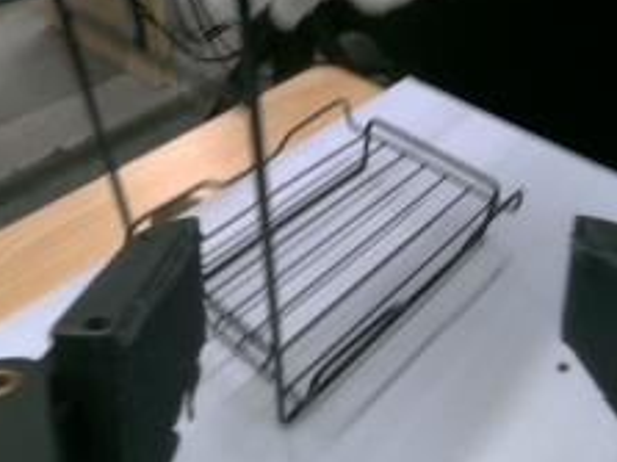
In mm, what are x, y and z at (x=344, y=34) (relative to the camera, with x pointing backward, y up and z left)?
(-1493, 491, -91)

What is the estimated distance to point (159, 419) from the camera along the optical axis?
78 millimetres

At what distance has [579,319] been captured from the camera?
0.092 meters

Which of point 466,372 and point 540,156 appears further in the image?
point 540,156

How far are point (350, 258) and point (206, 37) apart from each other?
1.566 m

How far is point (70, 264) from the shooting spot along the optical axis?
41.2 cm

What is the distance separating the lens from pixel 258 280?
379 mm

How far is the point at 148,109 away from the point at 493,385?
4.766 ft

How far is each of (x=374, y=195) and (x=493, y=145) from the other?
122mm

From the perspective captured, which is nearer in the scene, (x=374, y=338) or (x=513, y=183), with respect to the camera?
(x=374, y=338)

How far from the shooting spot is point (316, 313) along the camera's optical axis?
360 millimetres

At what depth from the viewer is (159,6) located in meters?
1.556

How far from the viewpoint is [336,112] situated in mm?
543

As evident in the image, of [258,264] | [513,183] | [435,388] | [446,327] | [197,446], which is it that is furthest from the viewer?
[513,183]

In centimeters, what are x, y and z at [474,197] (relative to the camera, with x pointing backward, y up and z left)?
(-43.8, 2.4, -12.2)

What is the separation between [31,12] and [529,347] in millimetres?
2100

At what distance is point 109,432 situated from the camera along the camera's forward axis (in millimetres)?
70

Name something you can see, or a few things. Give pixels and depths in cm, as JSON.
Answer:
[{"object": "rack", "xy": [358, 236], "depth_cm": 40.9}]
